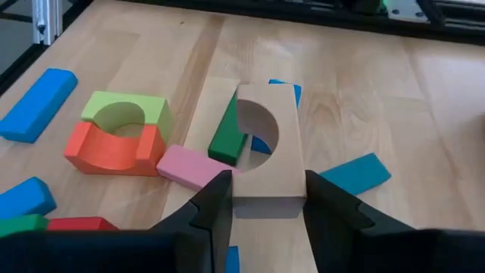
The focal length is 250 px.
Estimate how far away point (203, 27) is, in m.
0.31
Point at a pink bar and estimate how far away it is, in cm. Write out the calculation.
Location: (184, 166)
Endpoints: (190, 187), (203, 155)
Size in the image = √((203 − 190)² + (187 − 155)²) = 35 px
Physical size ≈ 2.5 cm
Depth = focal length × physical size ÷ size in the image = 250 × 2.5 ÷ 35 = 17.9 cm
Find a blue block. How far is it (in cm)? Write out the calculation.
Location: (24, 123)
Endpoints: (9, 140), (70, 72)
Size in the image = √((70 − 9)² + (140 − 72)²) = 91 px
Physical size ≈ 7.8 cm
Depth = focal length × physical size ÷ size in the image = 250 × 7.8 ÷ 91 = 21.4 cm
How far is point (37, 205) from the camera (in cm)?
16.2
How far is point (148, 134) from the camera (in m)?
0.18
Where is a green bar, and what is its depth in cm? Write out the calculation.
Location: (228, 142)
Endpoints: (220, 124), (246, 135)
Size in the image = √((246 − 220)² + (135 − 124)²) = 28 px
Physical size ≈ 2.4 cm
Depth = focal length × physical size ÷ size in the image = 250 × 2.4 ÷ 28 = 21.4 cm
